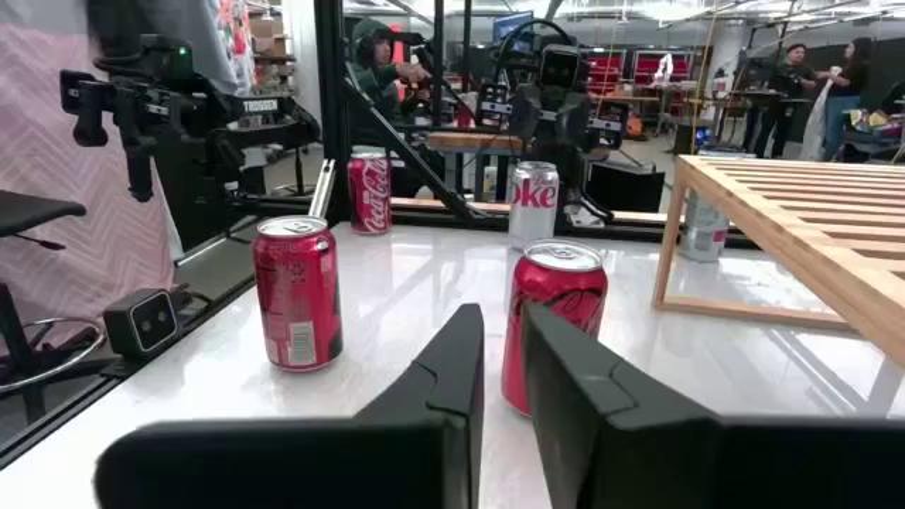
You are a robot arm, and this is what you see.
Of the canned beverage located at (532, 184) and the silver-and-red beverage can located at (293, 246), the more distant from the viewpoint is the canned beverage.
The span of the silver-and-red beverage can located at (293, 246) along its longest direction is five inches.
